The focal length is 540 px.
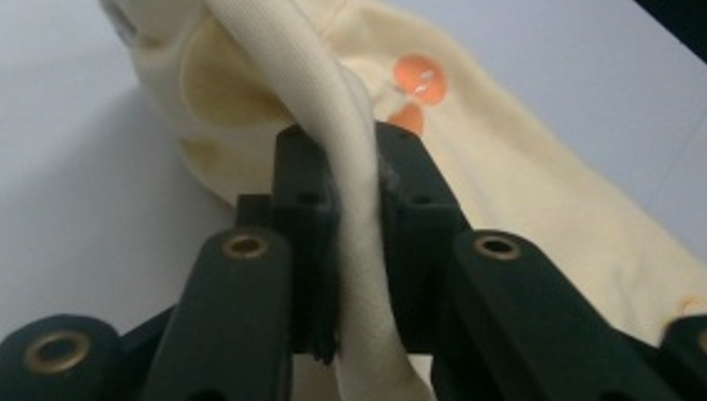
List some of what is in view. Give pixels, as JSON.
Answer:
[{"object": "orange prints", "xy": [416, 80]}]

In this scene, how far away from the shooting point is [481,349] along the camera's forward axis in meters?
0.072

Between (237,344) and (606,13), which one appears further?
(606,13)

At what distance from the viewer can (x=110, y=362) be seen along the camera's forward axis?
6.0 cm

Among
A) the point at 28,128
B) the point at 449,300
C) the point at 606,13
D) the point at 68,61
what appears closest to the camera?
the point at 449,300

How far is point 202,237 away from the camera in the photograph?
0.683 ft

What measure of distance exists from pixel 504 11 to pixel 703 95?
20.0 centimetres

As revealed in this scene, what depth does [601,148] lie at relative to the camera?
36.8cm

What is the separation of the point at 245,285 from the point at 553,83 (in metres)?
0.361

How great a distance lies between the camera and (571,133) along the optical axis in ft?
1.187

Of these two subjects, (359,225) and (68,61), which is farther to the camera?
(68,61)

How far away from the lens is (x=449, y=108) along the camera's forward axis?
0.297m

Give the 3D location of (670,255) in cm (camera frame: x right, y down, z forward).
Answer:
(18.4, 3.2, 33.1)

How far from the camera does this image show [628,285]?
0.982 feet

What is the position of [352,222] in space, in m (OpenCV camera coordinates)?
(0.000, 0.004, 0.096)

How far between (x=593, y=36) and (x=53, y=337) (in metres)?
0.471

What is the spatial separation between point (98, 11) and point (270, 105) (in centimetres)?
16.6

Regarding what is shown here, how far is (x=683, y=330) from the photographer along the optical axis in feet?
0.229
